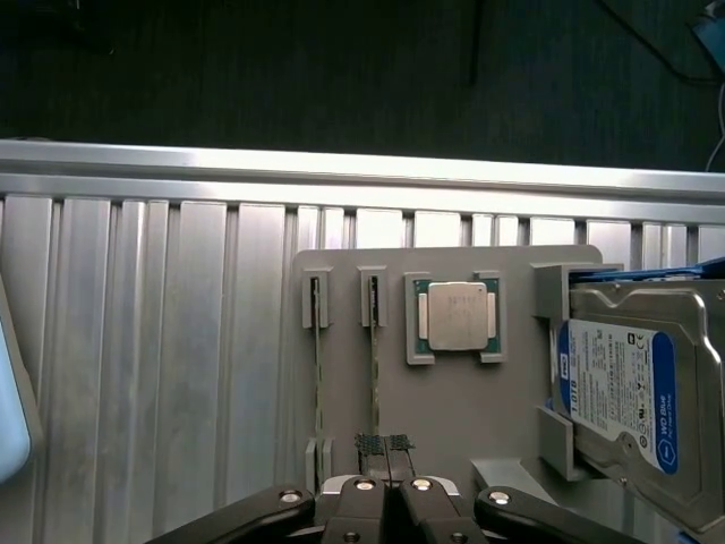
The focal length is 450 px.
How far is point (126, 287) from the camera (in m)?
0.302
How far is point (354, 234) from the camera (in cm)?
30.7
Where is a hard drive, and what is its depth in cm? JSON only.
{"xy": [640, 345], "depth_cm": 19.8}
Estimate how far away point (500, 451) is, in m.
0.294
